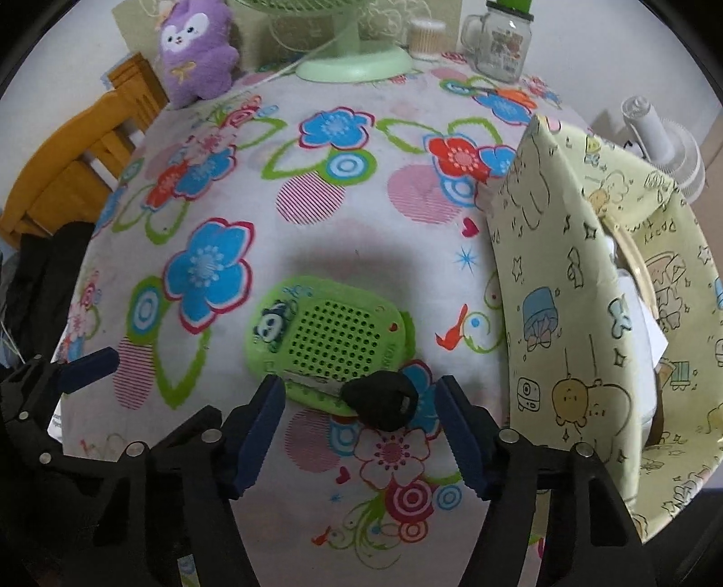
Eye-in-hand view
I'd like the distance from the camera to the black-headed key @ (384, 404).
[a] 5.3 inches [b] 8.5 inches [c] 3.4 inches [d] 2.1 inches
[a] 5.3 inches

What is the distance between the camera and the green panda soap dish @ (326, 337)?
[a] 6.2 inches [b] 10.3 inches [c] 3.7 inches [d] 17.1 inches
[a] 6.2 inches

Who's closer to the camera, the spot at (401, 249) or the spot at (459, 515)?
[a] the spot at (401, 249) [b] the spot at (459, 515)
[b] the spot at (459, 515)

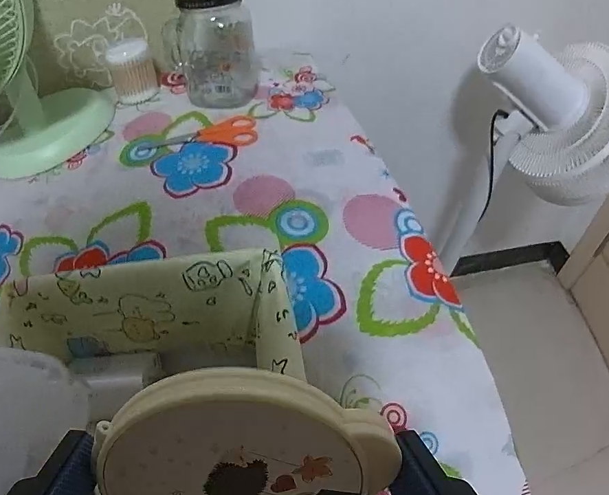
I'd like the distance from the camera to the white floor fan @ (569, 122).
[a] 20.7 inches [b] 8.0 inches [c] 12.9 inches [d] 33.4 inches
[a] 20.7 inches

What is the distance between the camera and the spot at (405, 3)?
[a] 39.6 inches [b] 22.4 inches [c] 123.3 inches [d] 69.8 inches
[b] 22.4 inches

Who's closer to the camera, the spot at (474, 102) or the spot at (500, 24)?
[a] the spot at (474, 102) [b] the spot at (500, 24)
[b] the spot at (500, 24)

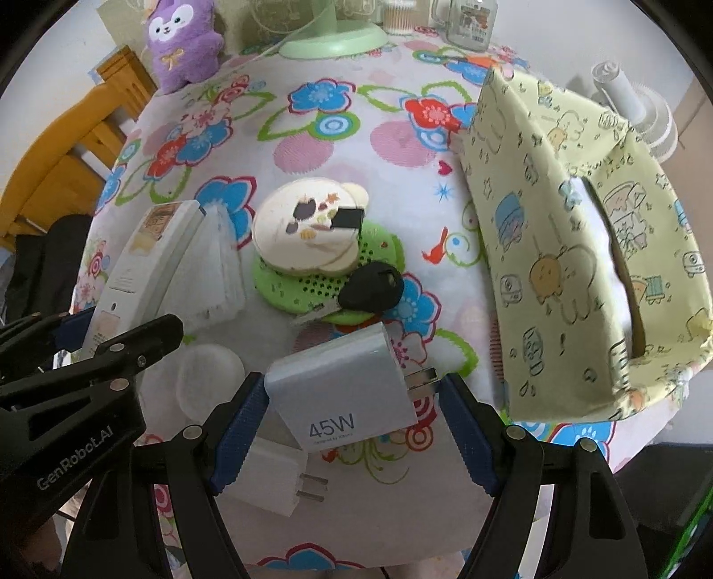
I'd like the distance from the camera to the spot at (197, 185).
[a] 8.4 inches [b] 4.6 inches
[a] 8.4 inches

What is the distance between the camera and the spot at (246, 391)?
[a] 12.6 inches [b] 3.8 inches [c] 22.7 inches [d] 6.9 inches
[b] 3.8 inches

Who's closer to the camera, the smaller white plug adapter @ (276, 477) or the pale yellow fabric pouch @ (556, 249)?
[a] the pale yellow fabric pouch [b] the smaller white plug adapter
[a] the pale yellow fabric pouch

